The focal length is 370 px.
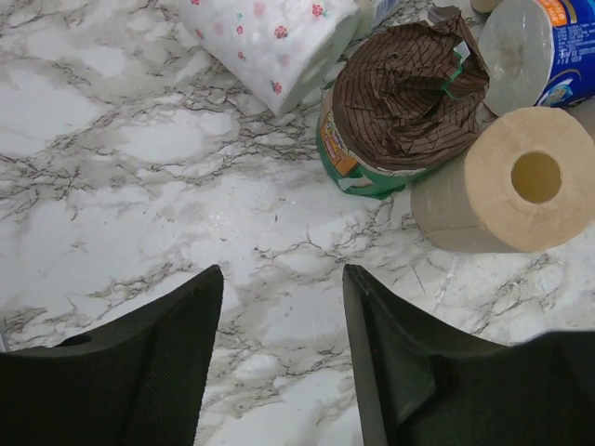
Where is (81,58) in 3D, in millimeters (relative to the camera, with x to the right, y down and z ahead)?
(-216, -167, 354)

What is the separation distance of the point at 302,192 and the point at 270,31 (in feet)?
0.48

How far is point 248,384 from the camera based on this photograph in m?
0.35

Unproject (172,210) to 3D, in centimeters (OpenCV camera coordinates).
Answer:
(-12.5, -1.7, 35.4)

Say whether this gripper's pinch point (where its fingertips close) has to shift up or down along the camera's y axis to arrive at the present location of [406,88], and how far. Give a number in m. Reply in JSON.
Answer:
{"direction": "up", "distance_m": 0.112}

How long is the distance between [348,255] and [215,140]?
175 mm

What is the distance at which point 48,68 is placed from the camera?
35.1 cm

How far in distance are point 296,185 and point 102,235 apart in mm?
193

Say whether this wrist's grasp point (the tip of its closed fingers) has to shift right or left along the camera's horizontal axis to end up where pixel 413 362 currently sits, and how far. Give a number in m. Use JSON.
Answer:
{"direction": "right", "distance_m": 0.027}

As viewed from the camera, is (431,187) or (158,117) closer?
(431,187)

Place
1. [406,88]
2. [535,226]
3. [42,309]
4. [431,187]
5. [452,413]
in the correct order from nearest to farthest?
[452,413] → [406,88] → [535,226] → [431,187] → [42,309]

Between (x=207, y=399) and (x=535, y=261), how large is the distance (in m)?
0.36

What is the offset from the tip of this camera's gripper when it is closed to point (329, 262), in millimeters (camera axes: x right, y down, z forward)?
(36, 16, 214)

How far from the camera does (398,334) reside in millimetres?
78

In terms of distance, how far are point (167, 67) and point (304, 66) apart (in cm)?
16.4

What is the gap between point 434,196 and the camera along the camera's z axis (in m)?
0.32

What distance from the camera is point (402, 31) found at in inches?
9.81

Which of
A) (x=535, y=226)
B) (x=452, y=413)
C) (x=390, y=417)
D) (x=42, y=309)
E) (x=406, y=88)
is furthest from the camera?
(x=42, y=309)

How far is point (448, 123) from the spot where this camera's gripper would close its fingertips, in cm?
17.0

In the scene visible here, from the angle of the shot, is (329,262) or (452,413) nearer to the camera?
(452,413)

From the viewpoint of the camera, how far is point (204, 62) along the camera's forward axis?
0.36 meters

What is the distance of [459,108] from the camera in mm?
253

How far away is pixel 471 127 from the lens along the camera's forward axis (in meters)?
0.25

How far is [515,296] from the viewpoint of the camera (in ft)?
1.23

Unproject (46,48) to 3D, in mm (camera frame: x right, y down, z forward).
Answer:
(-249, -175, 352)
